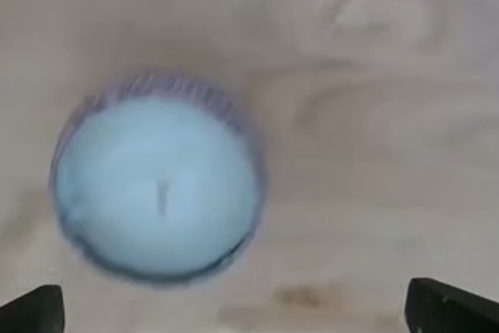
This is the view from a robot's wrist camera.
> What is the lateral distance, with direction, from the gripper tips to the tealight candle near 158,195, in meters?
Left 0.018 m
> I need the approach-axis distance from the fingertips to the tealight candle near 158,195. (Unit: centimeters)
3.1 cm
